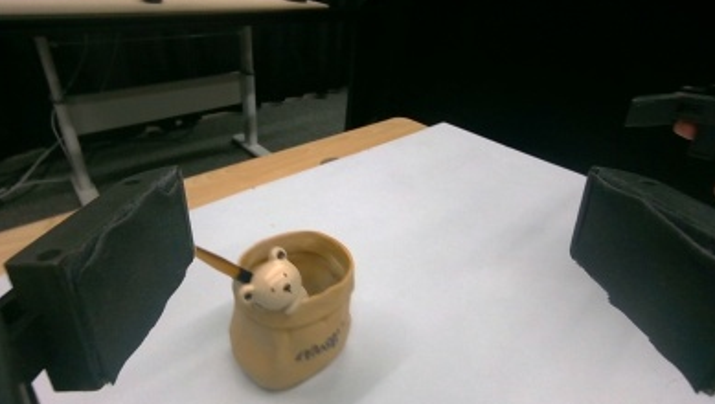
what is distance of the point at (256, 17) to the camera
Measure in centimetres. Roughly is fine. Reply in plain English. Relative to the camera, the point at (256, 17) sits at a depth of 116 centimeters.
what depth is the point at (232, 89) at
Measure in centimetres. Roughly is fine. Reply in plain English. The estimated depth of the point at (232, 89) from the camera is 181 centimeters.
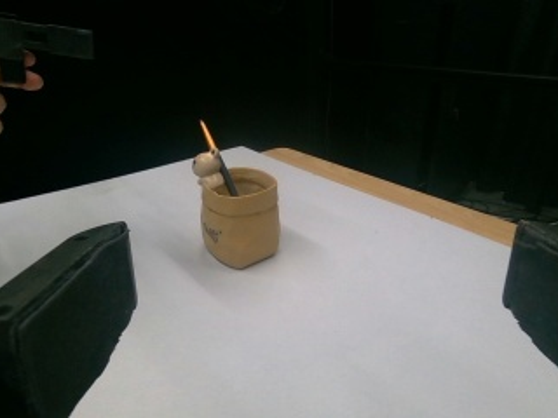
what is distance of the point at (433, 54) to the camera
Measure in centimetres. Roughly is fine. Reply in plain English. Relative to the camera, the point at (433, 54) sits at a depth of 143 centimeters.
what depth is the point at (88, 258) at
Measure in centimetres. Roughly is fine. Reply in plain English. The estimated depth of the point at (88, 258) from the camera is 7 centimeters.
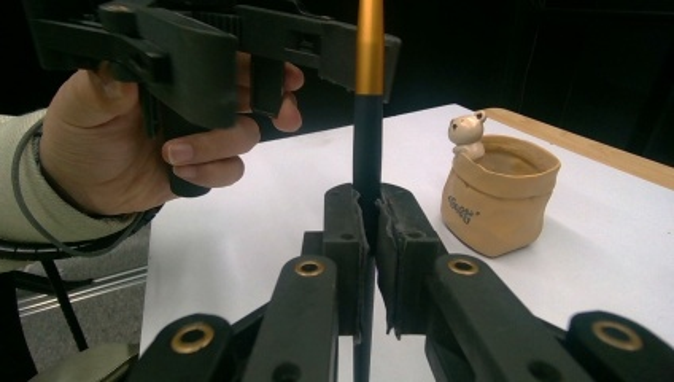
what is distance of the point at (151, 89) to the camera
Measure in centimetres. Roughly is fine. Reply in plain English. Relative to the camera, the point at (151, 89) sits at a depth of 11 centimeters.
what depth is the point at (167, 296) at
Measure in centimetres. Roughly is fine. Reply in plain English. The estimated depth of the point at (167, 296) from the camera is 26 centimeters.
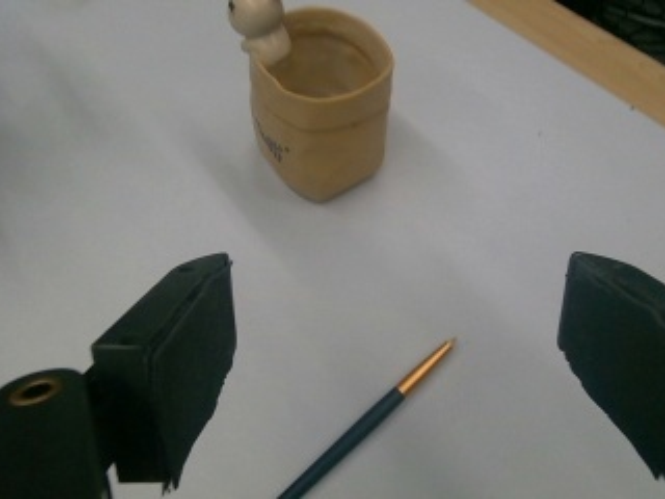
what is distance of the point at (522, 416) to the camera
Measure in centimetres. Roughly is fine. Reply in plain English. Relative to the camera, the point at (522, 416) sits at a depth of 21 centimeters.
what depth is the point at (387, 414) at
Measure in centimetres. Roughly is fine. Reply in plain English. The estimated depth of the point at (387, 414) from the camera is 21 centimeters.
